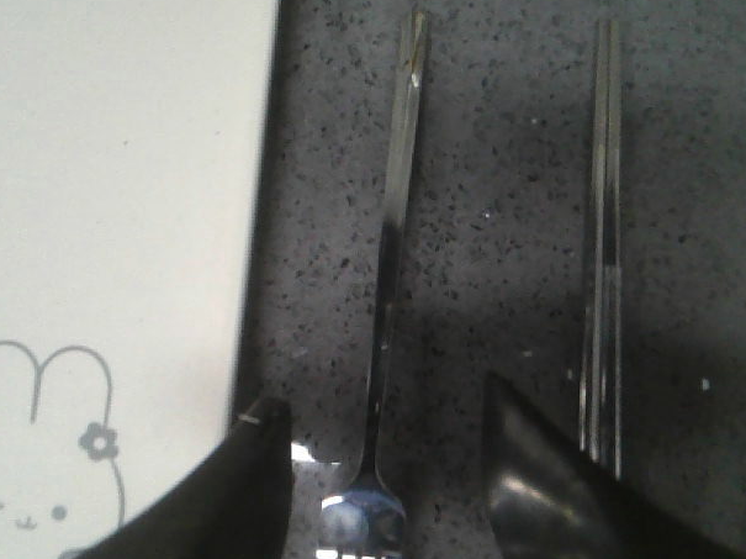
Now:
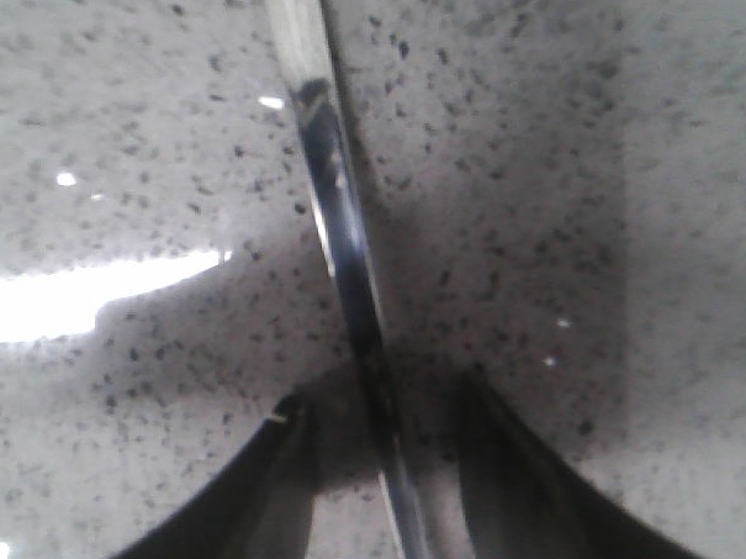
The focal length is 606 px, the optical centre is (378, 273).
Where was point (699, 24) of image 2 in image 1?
out of view
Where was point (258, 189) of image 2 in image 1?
out of view
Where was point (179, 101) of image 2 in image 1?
[739, 93]
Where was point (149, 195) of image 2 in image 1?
[707, 140]
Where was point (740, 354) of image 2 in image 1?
out of view
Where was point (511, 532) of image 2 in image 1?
on the gripper
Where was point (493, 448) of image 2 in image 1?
on the gripper
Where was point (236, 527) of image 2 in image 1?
on the gripper
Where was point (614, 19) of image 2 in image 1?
out of view
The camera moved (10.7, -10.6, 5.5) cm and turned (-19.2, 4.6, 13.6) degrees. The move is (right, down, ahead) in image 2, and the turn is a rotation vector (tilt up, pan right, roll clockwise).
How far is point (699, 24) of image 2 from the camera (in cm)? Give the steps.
Match in image 1: out of view, so can't triangulate
Depth by eye ≈ 10.9 cm
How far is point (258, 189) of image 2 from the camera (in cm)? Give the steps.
Match in image 1: out of view, so can't triangulate
Depth by eye ≈ 11.0 cm
